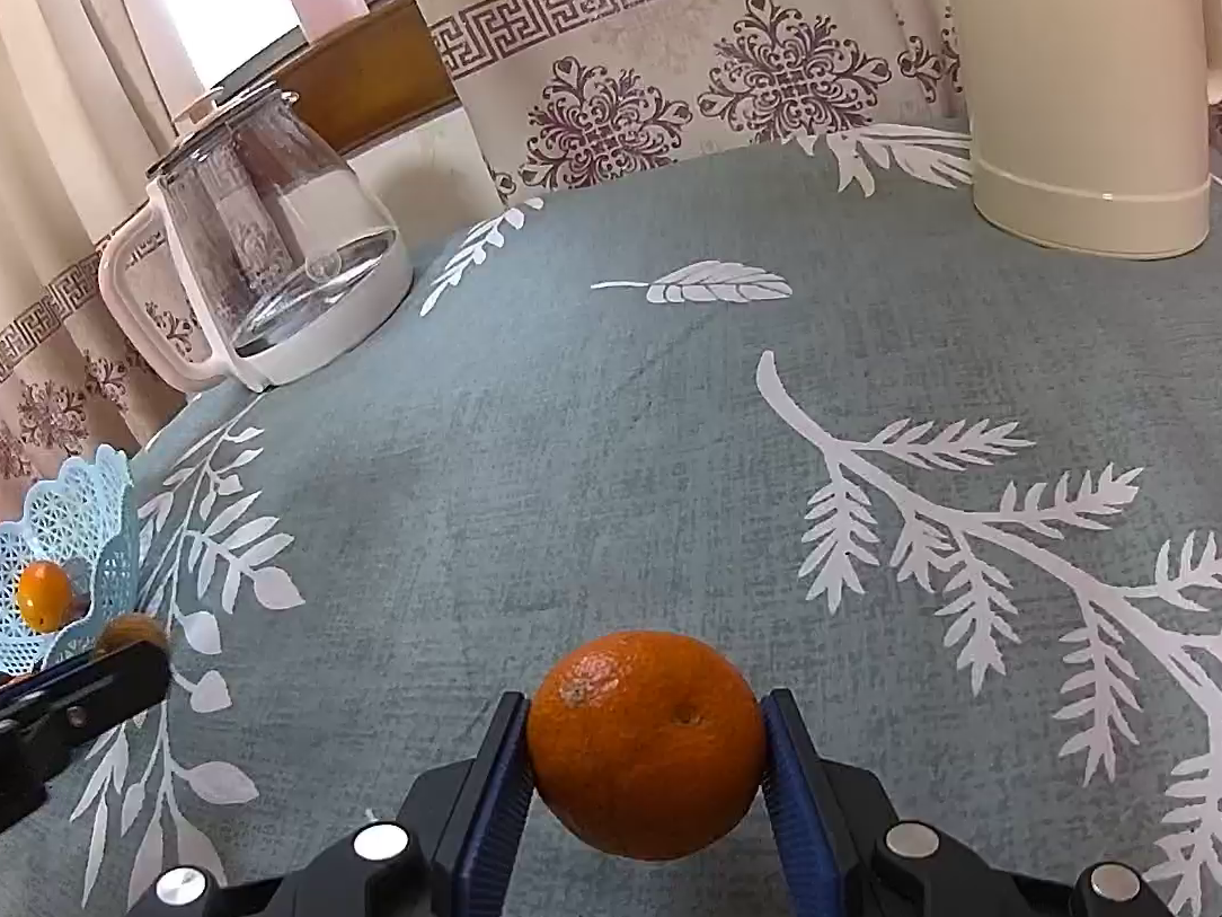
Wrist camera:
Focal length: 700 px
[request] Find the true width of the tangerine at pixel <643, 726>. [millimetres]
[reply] Probably around 38 mm.
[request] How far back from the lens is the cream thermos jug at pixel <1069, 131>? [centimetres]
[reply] Roughly 20.9 cm from the viewpoint.
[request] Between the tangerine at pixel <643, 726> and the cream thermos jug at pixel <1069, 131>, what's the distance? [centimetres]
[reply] 27.9 cm
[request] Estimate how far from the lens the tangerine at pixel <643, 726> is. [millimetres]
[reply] The depth is 101 mm.
